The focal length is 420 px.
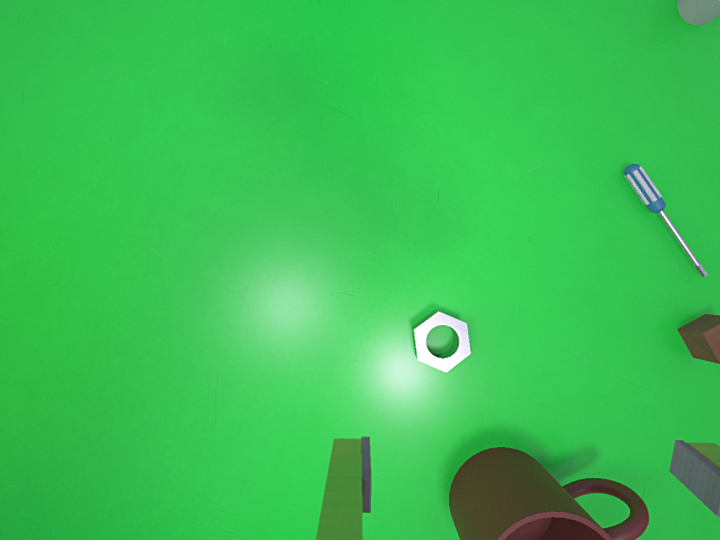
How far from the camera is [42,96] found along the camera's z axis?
334 millimetres

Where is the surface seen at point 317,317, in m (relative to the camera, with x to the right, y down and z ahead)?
(-0.033, 0.037, 0.328)

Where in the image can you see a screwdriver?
(657, 206)

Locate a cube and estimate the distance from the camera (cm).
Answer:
(703, 337), 30.2 cm

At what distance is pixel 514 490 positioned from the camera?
262 mm

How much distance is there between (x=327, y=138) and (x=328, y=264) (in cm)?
10.0

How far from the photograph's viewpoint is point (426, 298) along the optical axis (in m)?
0.328

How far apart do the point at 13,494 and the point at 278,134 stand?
0.349 meters

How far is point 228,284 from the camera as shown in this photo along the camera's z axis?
0.329 meters

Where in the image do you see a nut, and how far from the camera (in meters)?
[454, 351], 0.311 meters

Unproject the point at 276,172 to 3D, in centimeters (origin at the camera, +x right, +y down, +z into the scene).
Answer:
(-6.6, -7.7, 33.1)

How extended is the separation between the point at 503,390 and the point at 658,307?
0.137 meters

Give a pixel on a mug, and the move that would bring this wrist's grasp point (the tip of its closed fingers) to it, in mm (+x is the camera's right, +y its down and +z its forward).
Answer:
(529, 494), offset (63, 91, 151)

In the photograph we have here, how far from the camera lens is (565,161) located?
1.080 feet

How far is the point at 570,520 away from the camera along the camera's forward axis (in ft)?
0.963

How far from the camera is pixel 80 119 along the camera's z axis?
333 millimetres

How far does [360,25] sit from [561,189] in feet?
0.672

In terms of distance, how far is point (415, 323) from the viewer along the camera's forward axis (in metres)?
0.327
